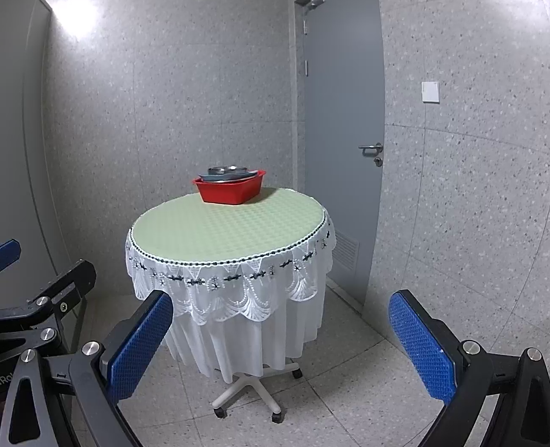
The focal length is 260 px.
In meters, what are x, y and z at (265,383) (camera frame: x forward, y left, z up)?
(1.100, 0.049, -0.776)

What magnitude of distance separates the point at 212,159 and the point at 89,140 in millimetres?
864

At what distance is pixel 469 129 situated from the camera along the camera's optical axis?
709mm

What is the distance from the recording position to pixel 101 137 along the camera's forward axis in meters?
1.321

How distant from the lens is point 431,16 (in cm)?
65.0

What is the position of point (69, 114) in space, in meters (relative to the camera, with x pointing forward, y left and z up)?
(1.166, 1.312, 0.678)

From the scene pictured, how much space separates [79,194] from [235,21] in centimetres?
158.8

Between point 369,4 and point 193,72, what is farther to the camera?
point 193,72

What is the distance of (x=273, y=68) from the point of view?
164.6cm

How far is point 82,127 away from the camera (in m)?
1.237

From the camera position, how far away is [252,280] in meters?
0.514

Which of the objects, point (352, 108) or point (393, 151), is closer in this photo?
point (393, 151)

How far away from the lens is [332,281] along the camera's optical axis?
187.1 cm

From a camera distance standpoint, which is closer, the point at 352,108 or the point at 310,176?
the point at 352,108

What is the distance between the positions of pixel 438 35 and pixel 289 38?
1.253 m

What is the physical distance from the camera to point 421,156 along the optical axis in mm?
951

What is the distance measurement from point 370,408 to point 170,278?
105.3cm
